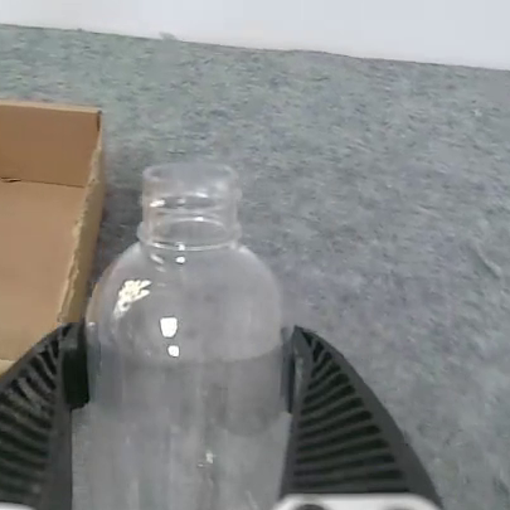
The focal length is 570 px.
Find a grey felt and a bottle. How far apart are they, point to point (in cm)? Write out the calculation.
Grey felt: at (413, 212), depth ~ 31.6 cm
Bottle: at (187, 331), depth ~ 11.3 cm
Difference in the image plane ~ 12.6 cm
Depth difference = 31.6 - 11.3 = 20.3 cm
Distance = sqrt(difference in the image plane**2 + depth difference**2) = sqrt(12.6**2 + 20.3**2) = 23.9 cm
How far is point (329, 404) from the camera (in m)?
0.100
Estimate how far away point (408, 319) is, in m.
0.269
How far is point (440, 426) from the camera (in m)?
0.235
